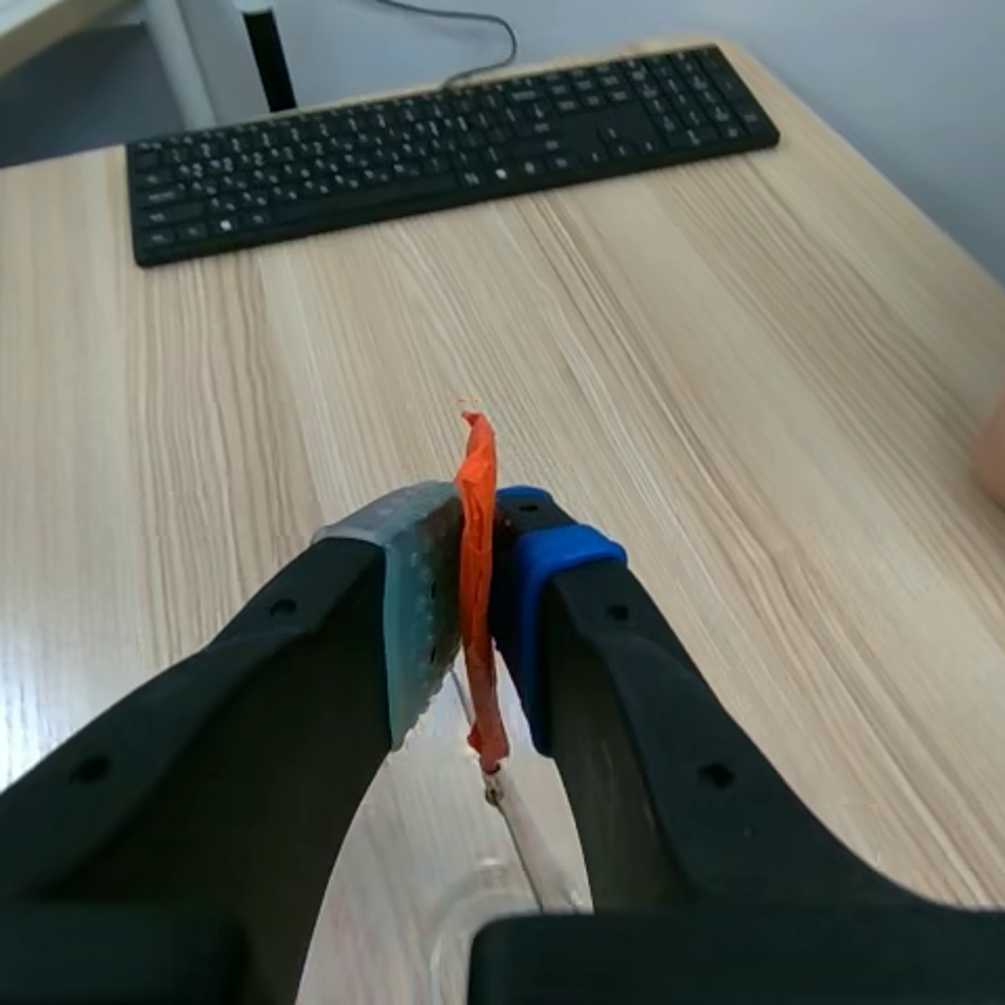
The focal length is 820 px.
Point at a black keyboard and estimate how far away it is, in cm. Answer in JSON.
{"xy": [438, 137], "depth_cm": 53.5}
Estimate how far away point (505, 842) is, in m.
0.29
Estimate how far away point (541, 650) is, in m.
0.11
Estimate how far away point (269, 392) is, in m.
0.42
